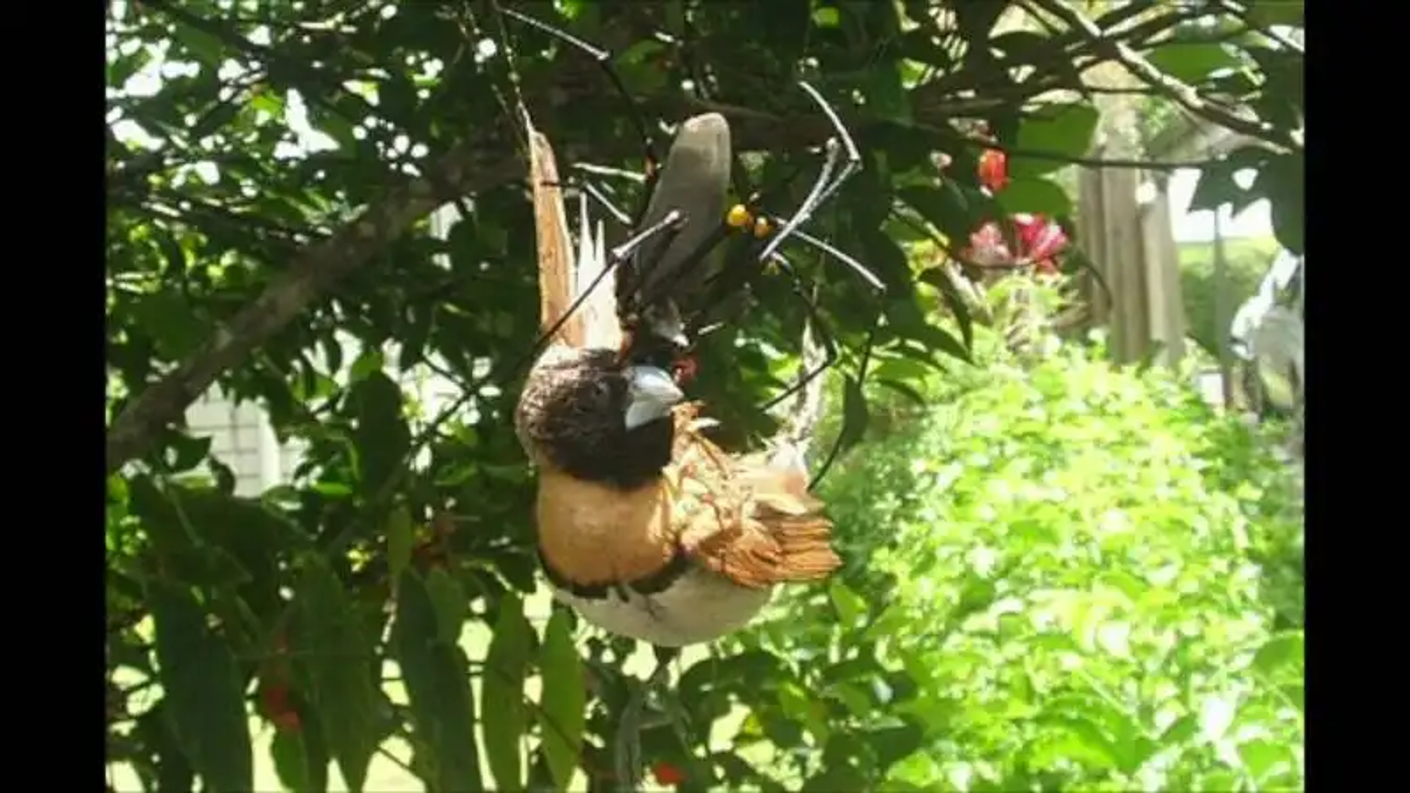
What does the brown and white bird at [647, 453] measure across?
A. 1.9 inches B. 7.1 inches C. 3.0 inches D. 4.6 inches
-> A
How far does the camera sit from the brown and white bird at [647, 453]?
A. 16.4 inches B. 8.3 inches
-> A
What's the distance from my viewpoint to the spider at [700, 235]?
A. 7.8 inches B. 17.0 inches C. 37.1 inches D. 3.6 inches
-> B
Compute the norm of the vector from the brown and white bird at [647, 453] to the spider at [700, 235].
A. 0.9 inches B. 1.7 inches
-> B
